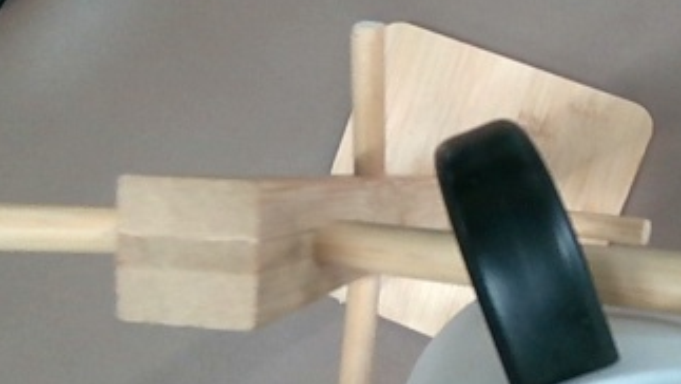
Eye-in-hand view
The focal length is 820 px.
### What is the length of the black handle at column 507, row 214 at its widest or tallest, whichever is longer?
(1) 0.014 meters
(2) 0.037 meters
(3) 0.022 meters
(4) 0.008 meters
2

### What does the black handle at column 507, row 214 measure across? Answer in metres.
0.015 meters.

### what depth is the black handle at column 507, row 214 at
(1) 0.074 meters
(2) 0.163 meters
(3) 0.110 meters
3

